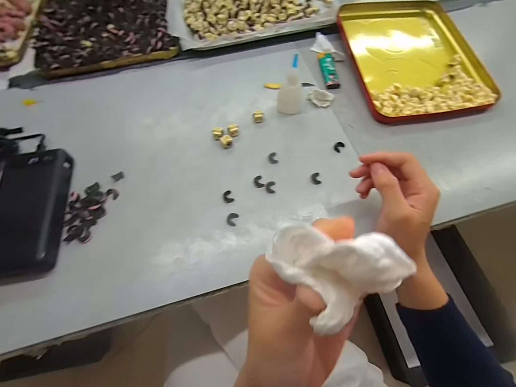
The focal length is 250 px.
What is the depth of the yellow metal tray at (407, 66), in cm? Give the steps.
Edge pixels: (340, 7), (499, 97)
Physical size ≈ 31.0 cm
Size in the image = √((499 − 340)² + (97 − 7)²) = 183 px
Depth = focal length × physical size ÷ size in the image = 250 × 31.0 ÷ 183 = 42.3 cm
